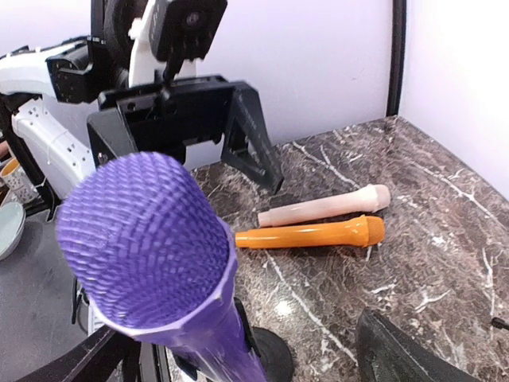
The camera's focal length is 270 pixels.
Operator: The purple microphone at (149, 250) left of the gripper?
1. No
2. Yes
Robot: 2.
